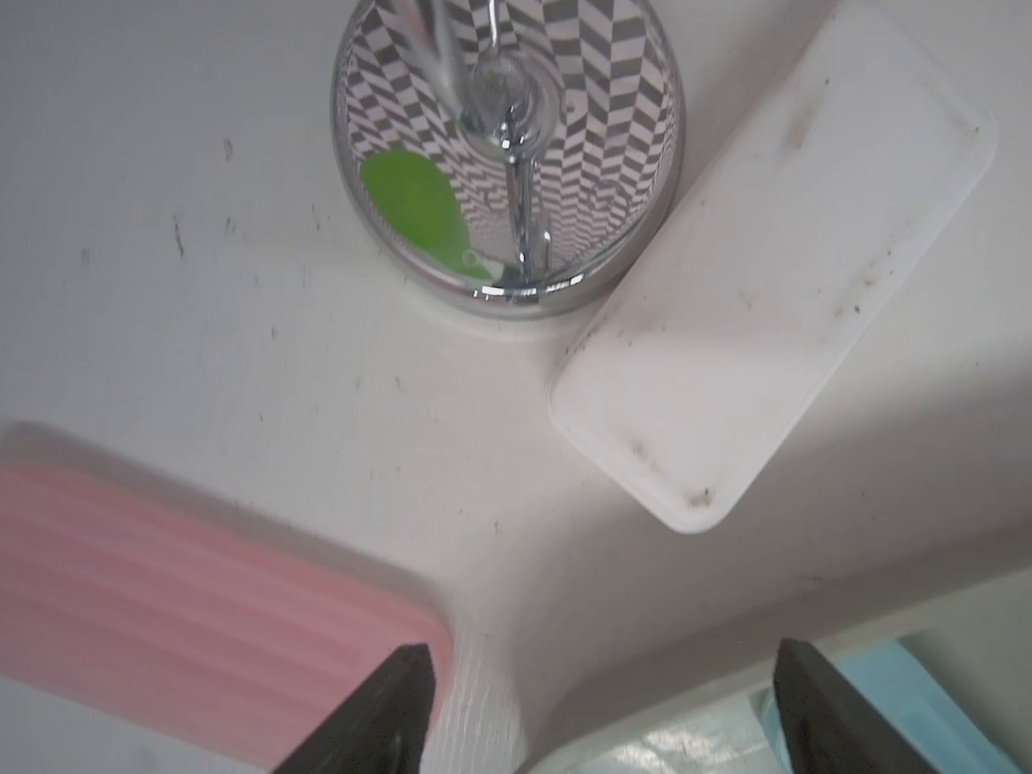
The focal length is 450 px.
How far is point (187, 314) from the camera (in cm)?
21.0
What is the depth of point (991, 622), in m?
0.224
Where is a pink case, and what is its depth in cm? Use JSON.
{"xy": [77, 590], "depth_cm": 20.9}
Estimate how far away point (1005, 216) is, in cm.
22.3
